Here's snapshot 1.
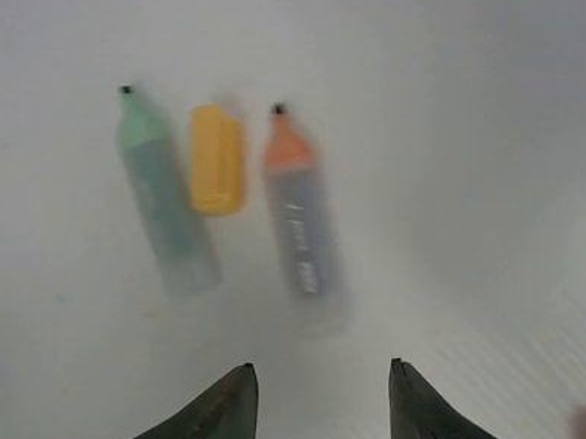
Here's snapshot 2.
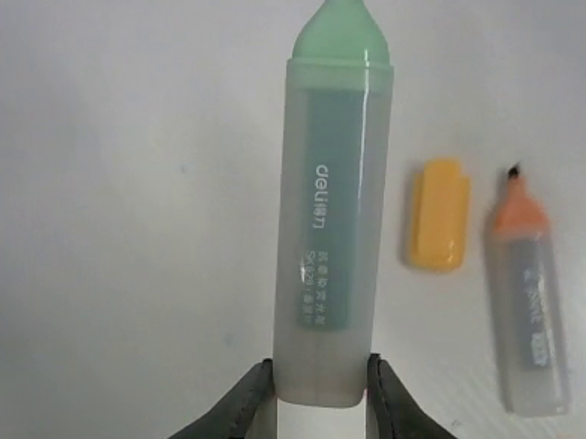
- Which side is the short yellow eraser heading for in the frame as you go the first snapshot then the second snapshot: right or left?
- Right.
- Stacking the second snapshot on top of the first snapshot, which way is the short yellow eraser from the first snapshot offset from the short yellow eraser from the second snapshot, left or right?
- Left.
